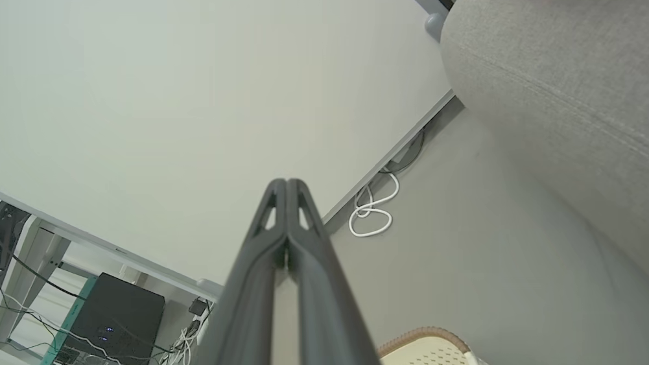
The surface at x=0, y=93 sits 593 mm from the camera.
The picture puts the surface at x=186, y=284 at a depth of 995 mm.
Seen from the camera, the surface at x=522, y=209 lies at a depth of 590 mm.
